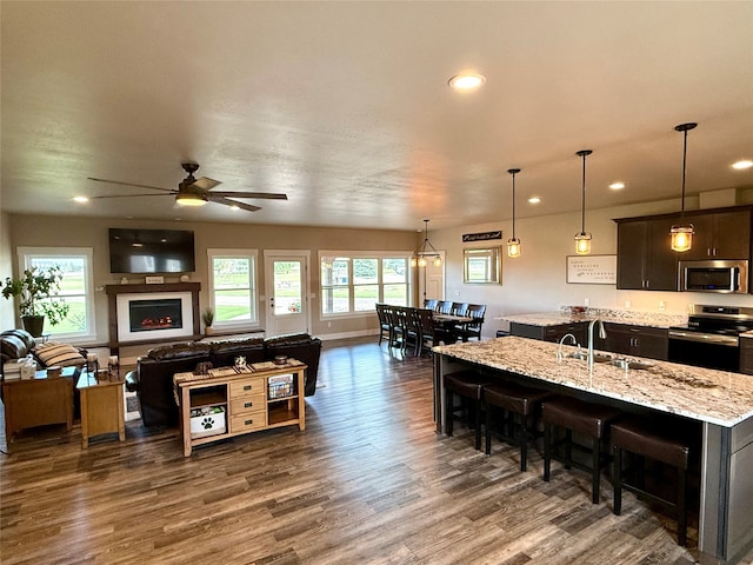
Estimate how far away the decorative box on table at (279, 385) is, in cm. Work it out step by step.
Opposite edges: (267, 386), (294, 387)
Real size ~ 28.5 cm
Size in pixels = sqrt((294 - 267)**2 + (387 - 386)**2) = 27 px
Focal length ~ 410 px
Depth = focal length * real size / size in pixels = 410 * 28.5 / 27 = 432.8 cm
